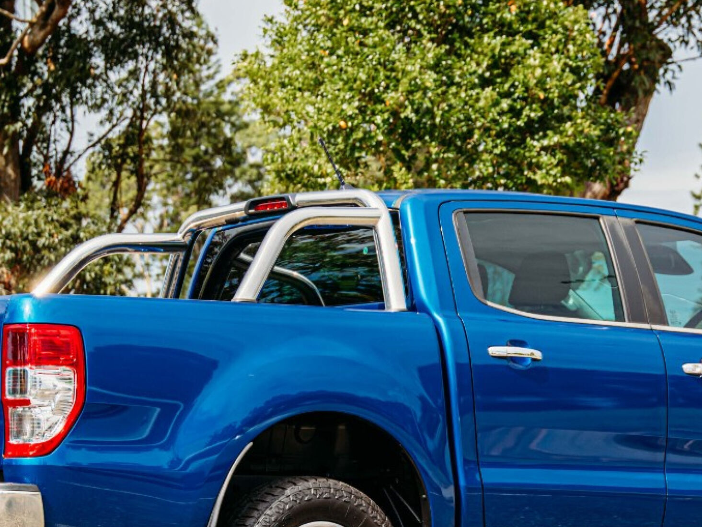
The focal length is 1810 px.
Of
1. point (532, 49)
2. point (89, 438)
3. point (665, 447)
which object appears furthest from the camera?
point (532, 49)

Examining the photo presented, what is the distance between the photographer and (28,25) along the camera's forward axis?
32.8m

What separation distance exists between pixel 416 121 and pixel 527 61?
1.72 meters

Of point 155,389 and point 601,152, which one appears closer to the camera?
point 155,389

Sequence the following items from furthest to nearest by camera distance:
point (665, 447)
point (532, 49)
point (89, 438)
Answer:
1. point (532, 49)
2. point (665, 447)
3. point (89, 438)

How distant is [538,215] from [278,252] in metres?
1.16

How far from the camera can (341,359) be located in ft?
22.4

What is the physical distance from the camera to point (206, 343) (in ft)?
21.5

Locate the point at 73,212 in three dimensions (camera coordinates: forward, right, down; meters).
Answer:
(34.38, -5.20, -0.95)

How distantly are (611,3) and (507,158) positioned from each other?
4.27 meters

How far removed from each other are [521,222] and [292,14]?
19.2 metres

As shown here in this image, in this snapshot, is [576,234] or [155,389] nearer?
[155,389]

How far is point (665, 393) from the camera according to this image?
7465 millimetres

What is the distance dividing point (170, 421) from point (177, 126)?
33021 mm

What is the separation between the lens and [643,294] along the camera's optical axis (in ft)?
25.4

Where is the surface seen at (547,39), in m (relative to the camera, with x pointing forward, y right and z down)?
(24.90, 2.70, -3.08)

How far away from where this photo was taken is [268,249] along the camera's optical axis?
7411mm

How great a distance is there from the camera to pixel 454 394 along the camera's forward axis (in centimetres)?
705

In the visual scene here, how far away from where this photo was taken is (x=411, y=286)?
735 centimetres

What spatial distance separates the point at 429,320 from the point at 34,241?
26789mm

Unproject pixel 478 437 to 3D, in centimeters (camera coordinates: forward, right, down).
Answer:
(707, 50, 68)

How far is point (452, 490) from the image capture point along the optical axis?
705cm
